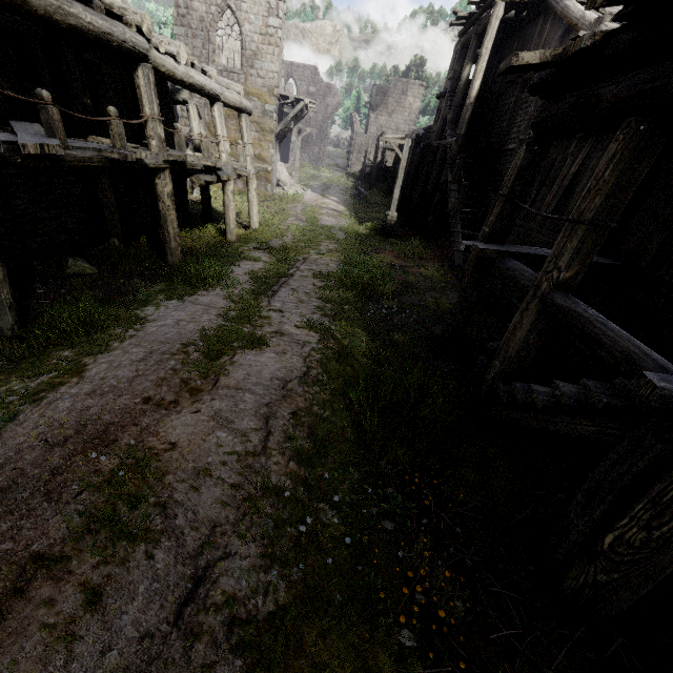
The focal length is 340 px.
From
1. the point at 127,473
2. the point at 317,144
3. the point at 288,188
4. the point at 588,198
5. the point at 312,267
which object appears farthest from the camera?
the point at 317,144

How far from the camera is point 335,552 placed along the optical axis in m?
3.01

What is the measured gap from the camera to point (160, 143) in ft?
27.1

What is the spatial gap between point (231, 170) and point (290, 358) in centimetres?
965

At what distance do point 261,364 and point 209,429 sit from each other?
1558 mm

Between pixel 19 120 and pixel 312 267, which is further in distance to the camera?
pixel 312 267

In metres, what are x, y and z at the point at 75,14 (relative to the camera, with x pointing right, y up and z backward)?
(-4.56, 5.62, -5.87)

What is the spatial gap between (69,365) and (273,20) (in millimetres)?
24002

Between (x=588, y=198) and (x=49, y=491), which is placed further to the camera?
(x=588, y=198)

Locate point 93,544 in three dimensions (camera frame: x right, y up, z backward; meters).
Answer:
(-1.94, -1.66, -2.69)

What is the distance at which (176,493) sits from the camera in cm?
323

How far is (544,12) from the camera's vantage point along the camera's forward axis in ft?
47.8

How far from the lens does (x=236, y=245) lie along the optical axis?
1225 centimetres

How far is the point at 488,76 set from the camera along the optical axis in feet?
63.2

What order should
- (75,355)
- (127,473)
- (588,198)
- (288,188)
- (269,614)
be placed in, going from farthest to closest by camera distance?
(288,188)
(75,355)
(588,198)
(127,473)
(269,614)

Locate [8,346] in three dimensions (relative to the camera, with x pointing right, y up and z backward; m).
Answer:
(-4.84, -0.15, -4.97)

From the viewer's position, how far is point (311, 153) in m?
44.1

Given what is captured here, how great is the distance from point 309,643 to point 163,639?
3.25 feet

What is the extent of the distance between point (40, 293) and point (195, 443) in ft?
19.5

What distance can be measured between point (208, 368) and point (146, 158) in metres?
5.31

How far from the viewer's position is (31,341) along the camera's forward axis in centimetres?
520

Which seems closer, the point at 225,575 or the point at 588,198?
the point at 225,575

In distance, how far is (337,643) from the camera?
2.38 m
